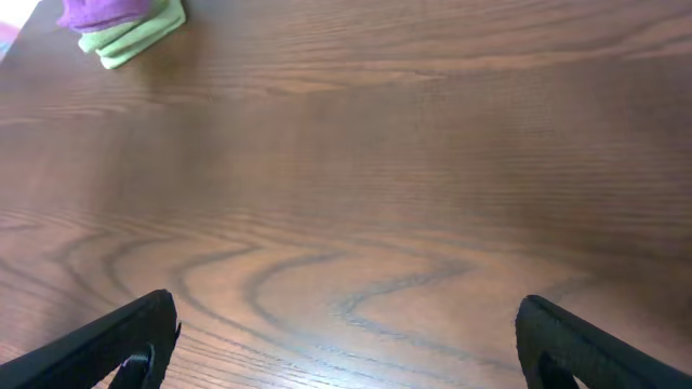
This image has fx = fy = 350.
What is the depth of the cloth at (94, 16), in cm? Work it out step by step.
Physical size: about 12.2 cm
Endpoints: (63, 16), (145, 16)
Size in pixels = 145 - 63 = 82 px
Distance = focal length * physical size / size in pixels = 350 * 12.2 / 82 = 52.1 cm
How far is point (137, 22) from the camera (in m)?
0.531
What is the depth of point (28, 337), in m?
0.414
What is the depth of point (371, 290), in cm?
28.8
